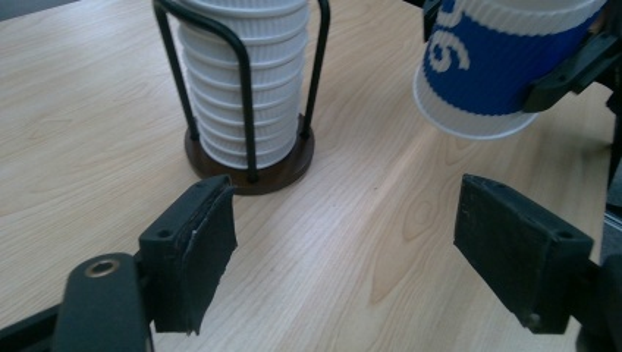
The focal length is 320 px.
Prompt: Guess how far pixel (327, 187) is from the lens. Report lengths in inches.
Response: Maybe 10.2 inches.

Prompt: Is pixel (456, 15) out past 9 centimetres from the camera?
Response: Yes

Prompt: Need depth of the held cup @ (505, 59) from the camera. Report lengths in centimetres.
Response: About 15.3 centimetres from the camera.

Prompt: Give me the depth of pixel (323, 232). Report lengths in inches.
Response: Estimated at 9.1 inches.

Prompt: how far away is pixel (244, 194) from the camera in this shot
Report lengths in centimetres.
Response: About 24.1 centimetres from the camera.

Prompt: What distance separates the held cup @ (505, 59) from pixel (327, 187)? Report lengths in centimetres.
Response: Close to 14.8 centimetres.

